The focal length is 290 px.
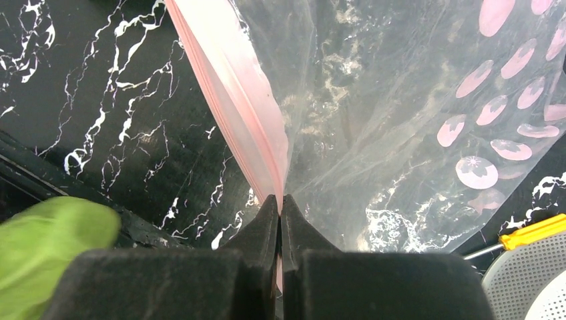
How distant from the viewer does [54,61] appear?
13.44 inches

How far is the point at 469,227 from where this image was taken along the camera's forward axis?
317mm

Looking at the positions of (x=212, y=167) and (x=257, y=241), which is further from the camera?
(x=212, y=167)

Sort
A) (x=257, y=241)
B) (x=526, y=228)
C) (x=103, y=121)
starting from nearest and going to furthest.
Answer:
(x=257, y=241), (x=526, y=228), (x=103, y=121)

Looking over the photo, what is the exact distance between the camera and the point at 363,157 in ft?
1.055

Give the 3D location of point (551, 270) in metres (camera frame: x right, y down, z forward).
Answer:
(0.270, 0.108, 0.289)

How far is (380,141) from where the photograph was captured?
31.9cm

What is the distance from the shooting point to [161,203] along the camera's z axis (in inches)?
13.42

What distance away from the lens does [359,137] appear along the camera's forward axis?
320 millimetres

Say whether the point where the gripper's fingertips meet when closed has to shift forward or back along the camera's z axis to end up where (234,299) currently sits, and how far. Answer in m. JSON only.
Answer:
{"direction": "back", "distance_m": 0.112}

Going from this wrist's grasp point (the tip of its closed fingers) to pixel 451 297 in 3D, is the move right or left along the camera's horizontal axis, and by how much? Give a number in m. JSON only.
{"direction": "right", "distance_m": 0.020}

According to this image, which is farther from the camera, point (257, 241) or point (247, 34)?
point (247, 34)

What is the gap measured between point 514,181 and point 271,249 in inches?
13.54

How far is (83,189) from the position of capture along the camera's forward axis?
34.8cm

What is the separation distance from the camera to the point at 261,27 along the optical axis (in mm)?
320

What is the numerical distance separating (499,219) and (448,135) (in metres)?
0.108

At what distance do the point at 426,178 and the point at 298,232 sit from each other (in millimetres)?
271

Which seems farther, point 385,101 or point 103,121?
point 103,121

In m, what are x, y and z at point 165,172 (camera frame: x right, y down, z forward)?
(-0.138, 0.011, 0.339)

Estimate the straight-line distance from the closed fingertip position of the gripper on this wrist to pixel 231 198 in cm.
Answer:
19.5

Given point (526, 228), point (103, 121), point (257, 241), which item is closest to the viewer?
point (257, 241)

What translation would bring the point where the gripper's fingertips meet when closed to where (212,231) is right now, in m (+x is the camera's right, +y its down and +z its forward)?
(-0.081, 0.061, 0.189)

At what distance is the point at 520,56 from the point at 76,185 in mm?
524

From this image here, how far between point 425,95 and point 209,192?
0.865 feet

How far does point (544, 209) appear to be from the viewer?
12.19 inches

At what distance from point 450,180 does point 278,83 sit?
8.61 inches

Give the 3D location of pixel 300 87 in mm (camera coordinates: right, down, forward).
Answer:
(19, -84, 322)
